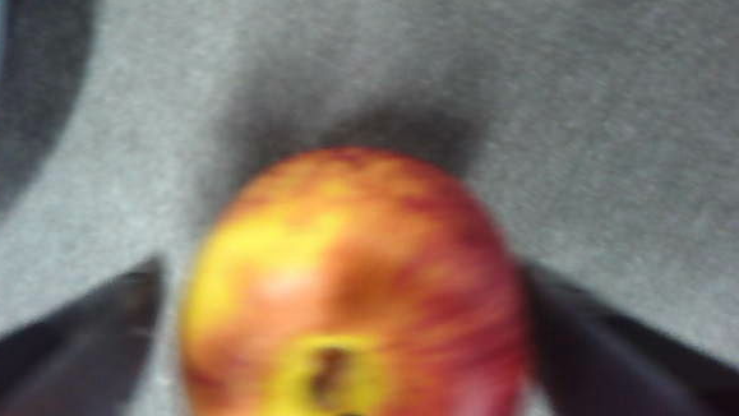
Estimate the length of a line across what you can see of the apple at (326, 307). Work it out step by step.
Actual size ≈ 6.2 cm
Edge pixels: (183, 307), (525, 307)
Size in pixels = 525 − 183 = 342 px
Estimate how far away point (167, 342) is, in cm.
16.3
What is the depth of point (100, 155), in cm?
15.6
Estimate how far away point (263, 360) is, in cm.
9.5
